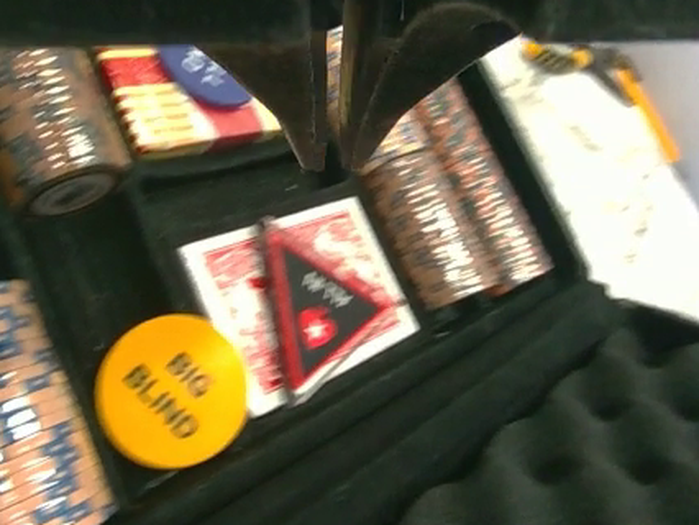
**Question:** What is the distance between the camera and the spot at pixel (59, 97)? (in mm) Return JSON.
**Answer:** {"estimate_mm": 189}

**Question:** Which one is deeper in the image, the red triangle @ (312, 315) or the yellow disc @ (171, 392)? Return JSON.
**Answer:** {"estimate": "red triangle"}

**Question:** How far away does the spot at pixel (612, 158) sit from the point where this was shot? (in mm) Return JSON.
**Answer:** {"estimate_mm": 524}

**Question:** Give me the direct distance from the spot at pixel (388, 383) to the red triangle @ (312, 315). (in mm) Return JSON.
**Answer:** {"estimate_mm": 38}

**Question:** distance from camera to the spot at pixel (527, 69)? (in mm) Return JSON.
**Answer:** {"estimate_mm": 487}

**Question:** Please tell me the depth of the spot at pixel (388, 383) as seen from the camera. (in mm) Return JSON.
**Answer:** {"estimate_mm": 243}

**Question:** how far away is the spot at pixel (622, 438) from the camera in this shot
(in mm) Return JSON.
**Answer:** {"estimate_mm": 257}

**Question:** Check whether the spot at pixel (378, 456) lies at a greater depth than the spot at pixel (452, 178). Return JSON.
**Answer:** {"estimate": false}

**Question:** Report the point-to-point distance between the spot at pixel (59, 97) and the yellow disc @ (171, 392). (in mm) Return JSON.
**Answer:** {"estimate_mm": 99}

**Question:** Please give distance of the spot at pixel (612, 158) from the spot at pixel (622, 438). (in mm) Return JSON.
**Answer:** {"estimate_mm": 324}

